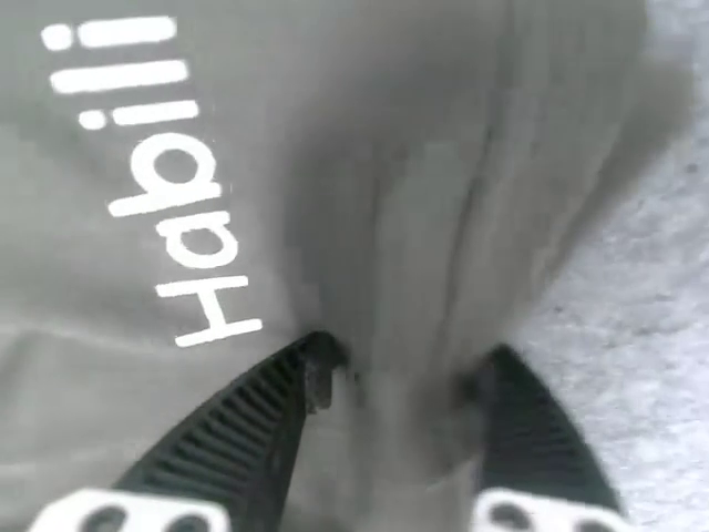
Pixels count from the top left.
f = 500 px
Which of pixel 523,473 and pixel 654,365 is the camera farther from? -> Pixel 654,365.
If I'm looking through this camera, how far away is pixel 217,438? -> 9.3 cm.
Find out if pixel 542,426 is farther than 5 cm from the camera -> Yes.
Depth of pixel 201,427 from the viewer? -> 9.5 cm.
How distant is pixel 523,473 from pixel 201,427? -> 5.9 cm.
What's the depth of pixel 591,492 in this frame? -> 8.1 cm.
Say the depth of pixel 571,477. -> 8.4 cm.
